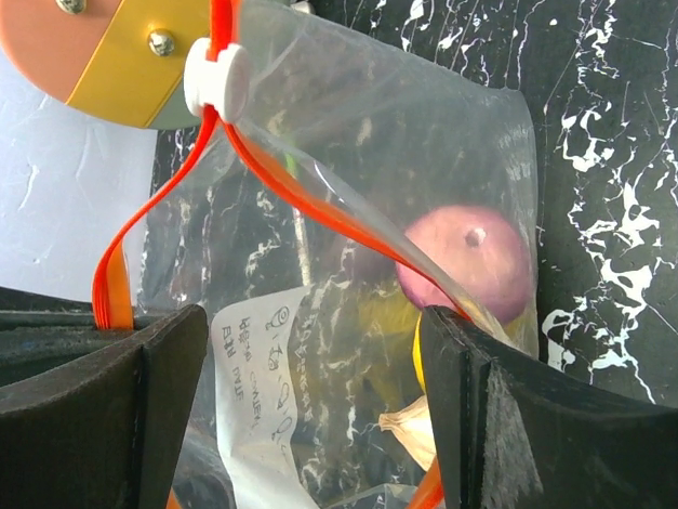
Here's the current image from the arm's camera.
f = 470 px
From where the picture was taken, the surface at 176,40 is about 41cm away.
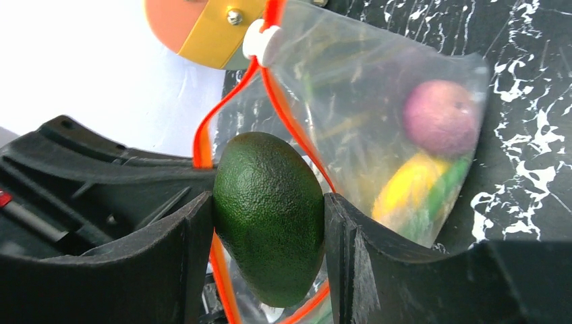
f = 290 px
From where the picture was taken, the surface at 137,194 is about 17cm away.
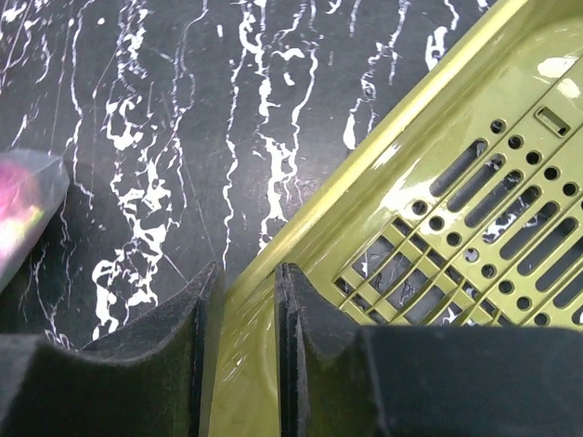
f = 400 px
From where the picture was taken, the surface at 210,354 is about 11cm away.
